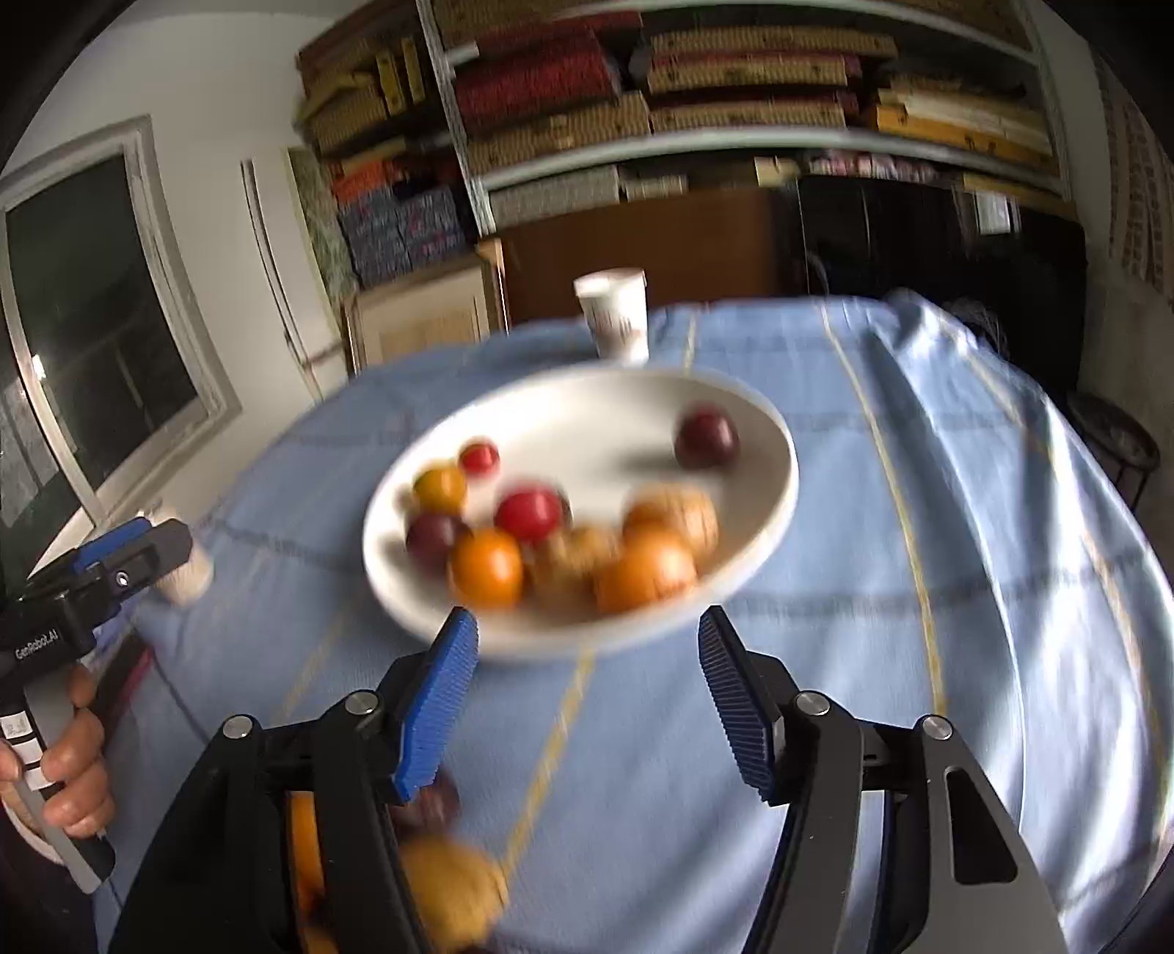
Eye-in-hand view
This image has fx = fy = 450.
The vertical direction in the picture that takes the fruits to the paper cup is up.
Pushing the paper cup to the fruits moves it, in depth from the camera, closer
To get the lone dark plum located at (706, 439) to the position of the fruits located at (580, 544), move it in camera terms 0.071 meters left, 0.054 meters down and 0.055 meters back.
